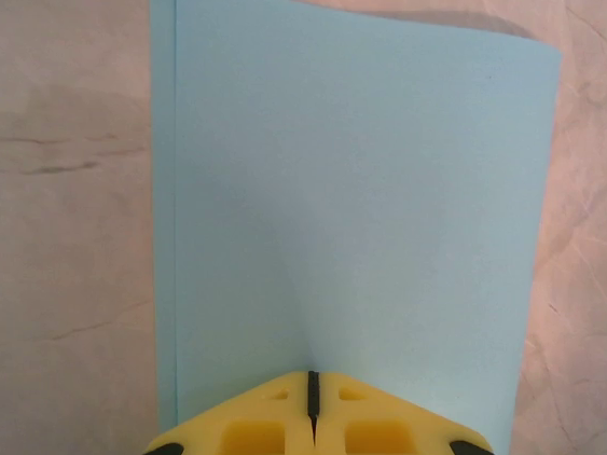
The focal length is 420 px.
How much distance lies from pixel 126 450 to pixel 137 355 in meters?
0.019

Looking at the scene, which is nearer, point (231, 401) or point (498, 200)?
point (231, 401)

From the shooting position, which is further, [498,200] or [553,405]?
[553,405]

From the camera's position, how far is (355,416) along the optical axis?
69 millimetres

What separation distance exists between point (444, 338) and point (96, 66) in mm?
99

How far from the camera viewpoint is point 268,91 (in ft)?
0.261

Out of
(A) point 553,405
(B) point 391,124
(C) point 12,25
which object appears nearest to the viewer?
(C) point 12,25

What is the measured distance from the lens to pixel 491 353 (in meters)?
0.121

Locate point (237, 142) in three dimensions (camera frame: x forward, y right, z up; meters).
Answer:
(0.079, -0.012, 0.016)

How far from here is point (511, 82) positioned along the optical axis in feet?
0.355

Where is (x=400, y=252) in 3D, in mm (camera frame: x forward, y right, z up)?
(99, 23, -6)

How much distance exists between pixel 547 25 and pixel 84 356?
13.4 cm

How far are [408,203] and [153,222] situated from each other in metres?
0.056

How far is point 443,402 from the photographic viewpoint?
11.5 cm

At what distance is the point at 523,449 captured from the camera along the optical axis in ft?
0.443

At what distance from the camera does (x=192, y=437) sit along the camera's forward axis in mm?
64

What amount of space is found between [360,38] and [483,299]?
75 millimetres

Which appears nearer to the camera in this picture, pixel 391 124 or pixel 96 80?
pixel 96 80

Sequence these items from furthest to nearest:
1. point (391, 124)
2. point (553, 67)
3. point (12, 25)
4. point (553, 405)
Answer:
point (553, 405)
point (553, 67)
point (391, 124)
point (12, 25)

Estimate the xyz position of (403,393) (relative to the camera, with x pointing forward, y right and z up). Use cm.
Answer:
(10.7, 2.6, -4.3)

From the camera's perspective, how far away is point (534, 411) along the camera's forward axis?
0.442 ft

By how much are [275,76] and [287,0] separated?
0.014m

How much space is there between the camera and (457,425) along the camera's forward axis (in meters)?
0.066
